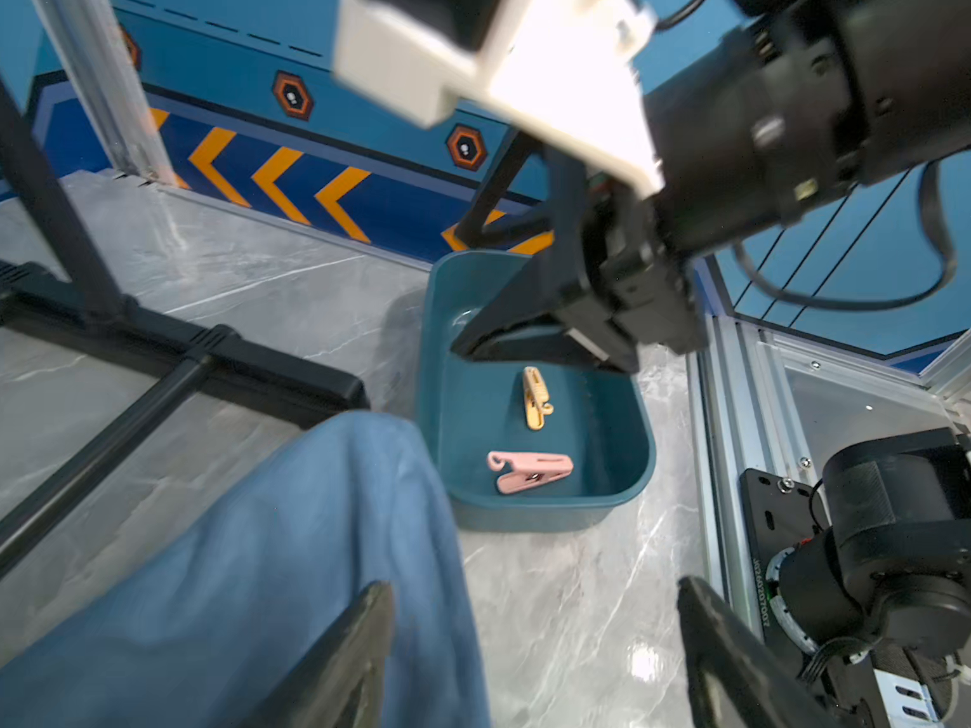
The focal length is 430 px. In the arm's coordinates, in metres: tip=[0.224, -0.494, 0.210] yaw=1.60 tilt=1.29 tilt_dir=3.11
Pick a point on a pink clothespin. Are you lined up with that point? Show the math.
Pink clothespin: at (537, 468)
Spot straight below the gripper: (494, 689)
Offset right in the picture ≈ 0.030 m
Offset up in the picture ≈ 0.139 m
Picture right, in the arm's axes = (cos(yaw), sin(yaw)) = (cos(1.60), sin(1.60)) = (-0.029, 1.000)
Picture up, in the arm's axes = (-sin(yaw), cos(yaw)) = (-1.000, -0.029)
Move = offset right × picture right + offset up × picture up = 0.030 × (-0.029, 1.000) + 0.139 × (-1.000, -0.029) = (-0.140, 0.026) m
Goal = tip + move = (0.224, -0.494) + (-0.140, 0.026) = (0.084, -0.468) m
Length of the move = √((-0.140)² + 0.026²) = 0.142 m
Lined up (within 0.02 m)? 0.142 ≥ 0.02, so no
